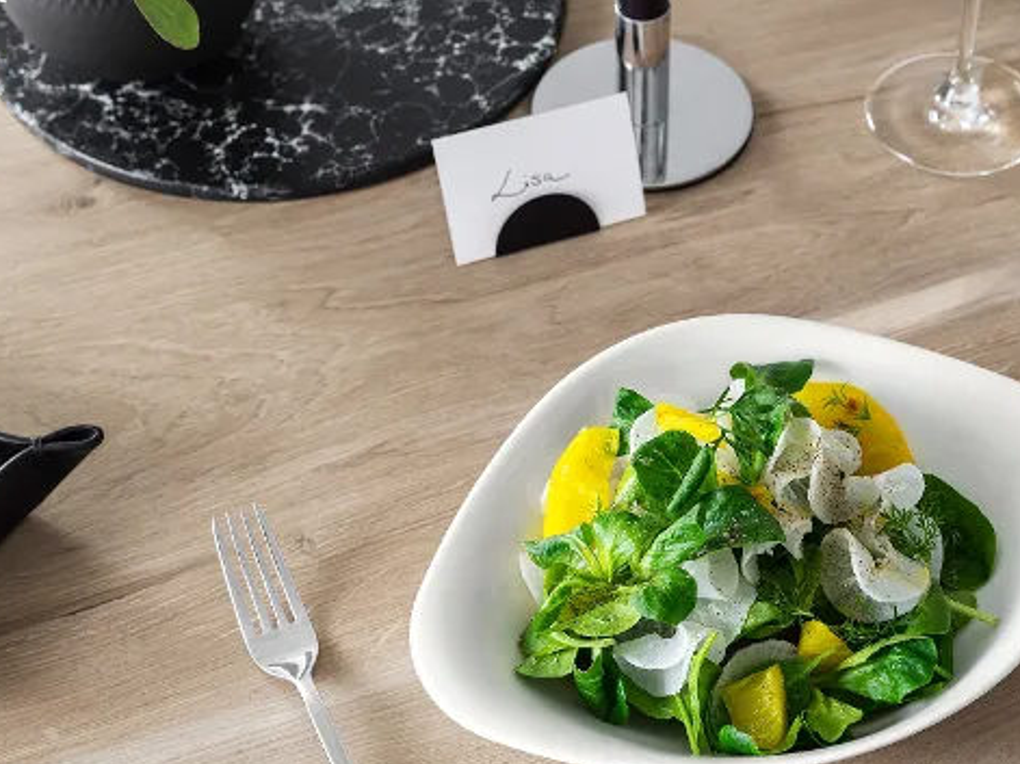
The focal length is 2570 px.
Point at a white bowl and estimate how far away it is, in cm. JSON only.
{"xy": [691, 373], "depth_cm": 100.8}
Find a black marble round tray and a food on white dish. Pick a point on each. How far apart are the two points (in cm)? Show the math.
Black marble round tray: at (330, 29), depth ≈ 121.0 cm
Food on white dish: at (752, 563), depth ≈ 93.3 cm
Gap in the image plane ≈ 30.5 cm
Depth gap = 121.0 − 93.3 = 27.7 cm
Total distance = √(gap in the image plane² + depth gap²) = √(30.5² + 27.7²) = 41.2 cm
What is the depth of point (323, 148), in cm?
115.5
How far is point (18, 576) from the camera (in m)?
1.018
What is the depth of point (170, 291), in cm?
110.5
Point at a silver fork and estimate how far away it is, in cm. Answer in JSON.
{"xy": [295, 665], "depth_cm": 99.0}
